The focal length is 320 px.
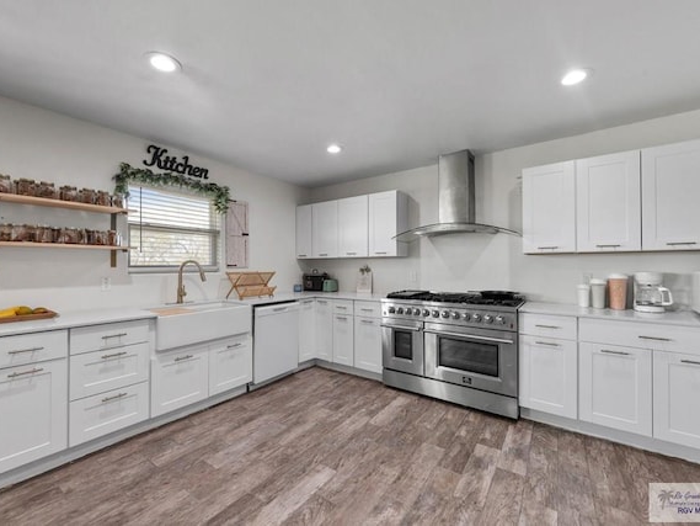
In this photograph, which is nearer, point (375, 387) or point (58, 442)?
point (58, 442)

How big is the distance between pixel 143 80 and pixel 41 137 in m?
1.15

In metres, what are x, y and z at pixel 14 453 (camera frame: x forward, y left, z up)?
(1.94, 2.06, -1.17)

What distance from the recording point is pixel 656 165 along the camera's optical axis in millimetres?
2579

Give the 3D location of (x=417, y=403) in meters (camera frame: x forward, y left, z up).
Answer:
(3.22, -0.68, -1.41)

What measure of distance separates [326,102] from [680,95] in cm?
268

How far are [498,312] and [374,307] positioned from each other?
1.38 metres

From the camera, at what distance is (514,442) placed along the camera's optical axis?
98.6 inches

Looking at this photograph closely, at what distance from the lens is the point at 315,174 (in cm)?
446

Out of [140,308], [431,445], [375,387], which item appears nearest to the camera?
[431,445]

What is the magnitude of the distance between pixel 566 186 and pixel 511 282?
1.11 metres

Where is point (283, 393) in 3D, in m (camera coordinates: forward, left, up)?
(3.42, 0.71, -1.40)

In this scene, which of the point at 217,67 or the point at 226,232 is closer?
the point at 217,67

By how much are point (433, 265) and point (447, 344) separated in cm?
113

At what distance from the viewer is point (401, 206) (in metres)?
4.13

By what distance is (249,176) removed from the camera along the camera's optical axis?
14.0 feet

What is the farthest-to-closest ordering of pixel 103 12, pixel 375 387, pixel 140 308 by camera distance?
pixel 375 387 > pixel 140 308 > pixel 103 12

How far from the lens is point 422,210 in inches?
165

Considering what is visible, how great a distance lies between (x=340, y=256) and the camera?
4.48 meters

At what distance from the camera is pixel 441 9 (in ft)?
5.28

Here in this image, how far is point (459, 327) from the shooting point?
316 centimetres

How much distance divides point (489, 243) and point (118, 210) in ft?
12.2

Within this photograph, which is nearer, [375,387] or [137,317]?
[137,317]
